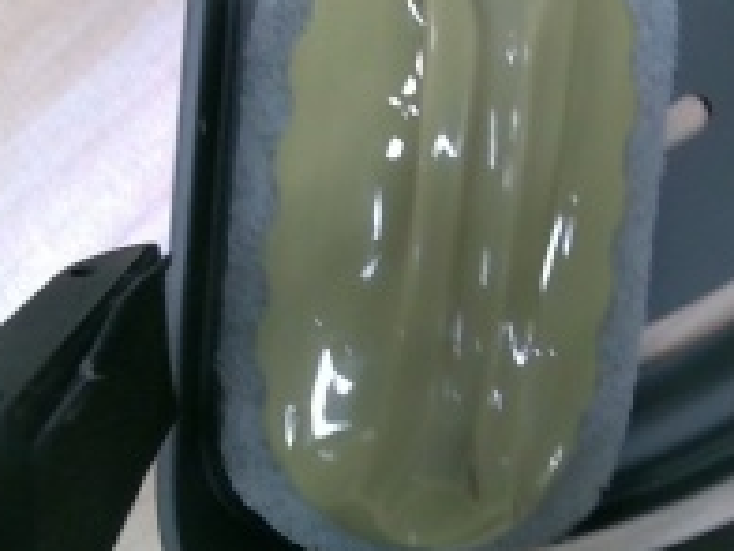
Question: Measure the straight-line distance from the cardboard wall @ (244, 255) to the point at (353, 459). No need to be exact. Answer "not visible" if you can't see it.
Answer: not visible

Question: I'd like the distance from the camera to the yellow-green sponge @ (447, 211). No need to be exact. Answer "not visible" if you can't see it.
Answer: 13 centimeters

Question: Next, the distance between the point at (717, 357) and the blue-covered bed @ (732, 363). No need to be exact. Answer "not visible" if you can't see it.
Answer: not visible

